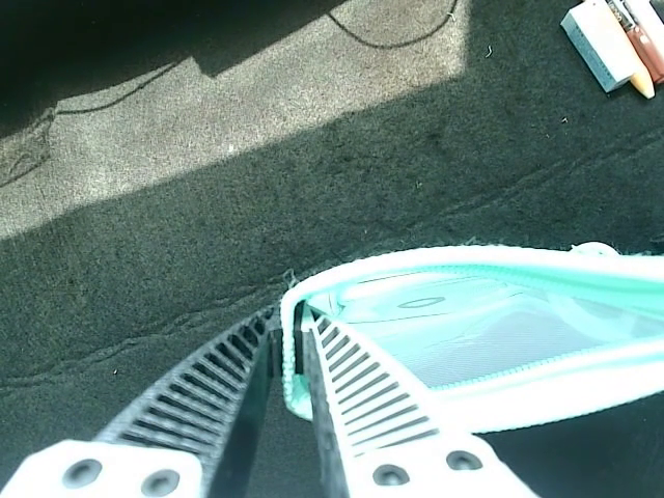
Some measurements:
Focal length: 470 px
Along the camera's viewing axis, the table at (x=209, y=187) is 276 millimetres out.
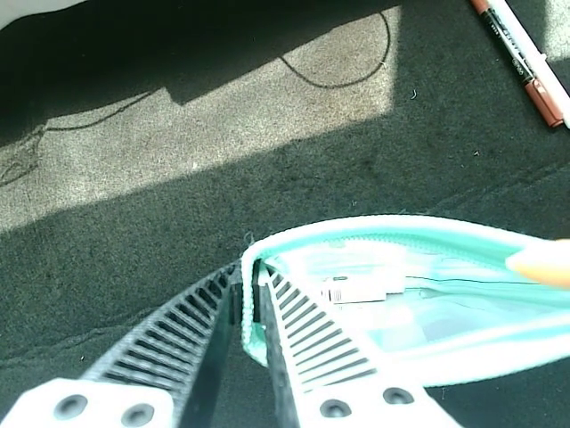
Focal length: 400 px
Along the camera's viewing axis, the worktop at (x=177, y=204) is 282 millimetres out.
